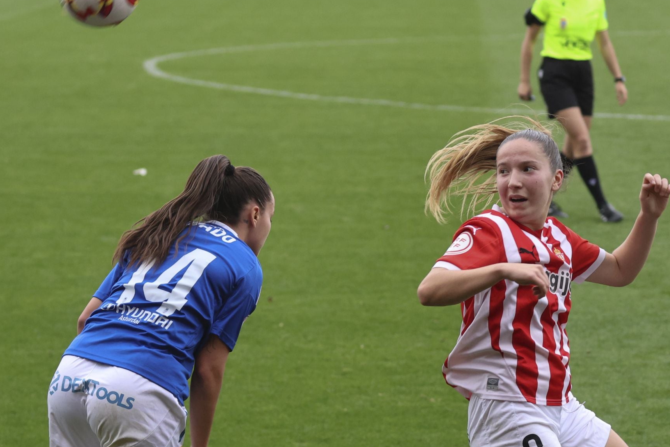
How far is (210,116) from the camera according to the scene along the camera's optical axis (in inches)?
1036

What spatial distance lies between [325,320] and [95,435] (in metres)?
6.72

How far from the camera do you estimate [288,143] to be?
23558mm

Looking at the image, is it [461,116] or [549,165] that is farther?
[461,116]

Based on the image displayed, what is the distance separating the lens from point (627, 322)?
42.9ft

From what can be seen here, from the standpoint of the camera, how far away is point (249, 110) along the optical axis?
27.1 metres

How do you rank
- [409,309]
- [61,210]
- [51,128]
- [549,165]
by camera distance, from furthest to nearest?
[51,128] → [61,210] → [409,309] → [549,165]

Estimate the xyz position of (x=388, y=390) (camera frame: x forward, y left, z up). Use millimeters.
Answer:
(11271, -307, -961)

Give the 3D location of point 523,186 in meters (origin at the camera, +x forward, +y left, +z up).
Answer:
(6.91, -0.67, 0.13)

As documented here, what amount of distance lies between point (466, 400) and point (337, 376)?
2.77 ft

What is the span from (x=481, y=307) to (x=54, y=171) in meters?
14.7

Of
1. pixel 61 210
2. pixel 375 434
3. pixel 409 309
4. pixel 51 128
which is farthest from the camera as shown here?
pixel 51 128

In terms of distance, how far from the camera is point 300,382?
1151 cm

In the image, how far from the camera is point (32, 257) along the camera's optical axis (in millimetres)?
16018

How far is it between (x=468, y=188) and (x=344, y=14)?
39.9m

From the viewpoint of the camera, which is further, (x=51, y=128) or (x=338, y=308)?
(x=51, y=128)

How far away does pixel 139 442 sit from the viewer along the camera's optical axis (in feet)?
21.3

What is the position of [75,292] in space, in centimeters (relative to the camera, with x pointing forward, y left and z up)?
(1443, 191, -51)

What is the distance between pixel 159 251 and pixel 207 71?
26701mm

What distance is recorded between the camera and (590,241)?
1603cm

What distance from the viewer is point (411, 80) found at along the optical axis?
31.2 meters

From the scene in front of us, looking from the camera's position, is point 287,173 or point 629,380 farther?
point 287,173

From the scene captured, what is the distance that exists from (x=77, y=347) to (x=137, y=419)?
0.46 meters
